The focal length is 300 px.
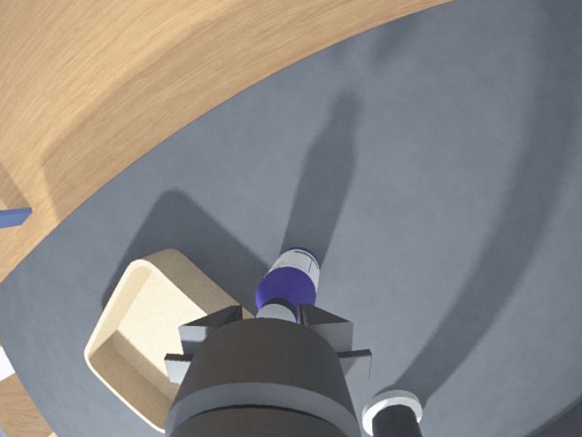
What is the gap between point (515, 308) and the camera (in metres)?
0.326

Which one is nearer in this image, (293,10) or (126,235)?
(126,235)

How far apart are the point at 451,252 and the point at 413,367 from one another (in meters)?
0.169

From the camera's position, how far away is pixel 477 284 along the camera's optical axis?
1.089 ft

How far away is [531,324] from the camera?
0.324 meters

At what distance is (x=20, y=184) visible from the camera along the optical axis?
46.33 inches

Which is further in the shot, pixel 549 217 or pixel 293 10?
pixel 293 10

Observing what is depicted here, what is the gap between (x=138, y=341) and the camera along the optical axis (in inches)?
15.86

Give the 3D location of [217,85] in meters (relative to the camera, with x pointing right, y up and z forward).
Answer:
(-0.268, 0.487, 0.984)

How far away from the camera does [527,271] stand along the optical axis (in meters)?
0.320

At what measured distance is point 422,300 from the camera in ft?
1.128

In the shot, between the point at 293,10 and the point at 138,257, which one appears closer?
the point at 138,257

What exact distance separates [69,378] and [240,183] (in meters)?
0.589

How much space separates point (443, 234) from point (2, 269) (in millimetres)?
2347

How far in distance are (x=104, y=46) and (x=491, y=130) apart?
151.9cm

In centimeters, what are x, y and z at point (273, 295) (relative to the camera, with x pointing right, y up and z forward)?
(-1.4, -6.0, 22.6)

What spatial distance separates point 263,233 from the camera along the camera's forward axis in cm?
36.1
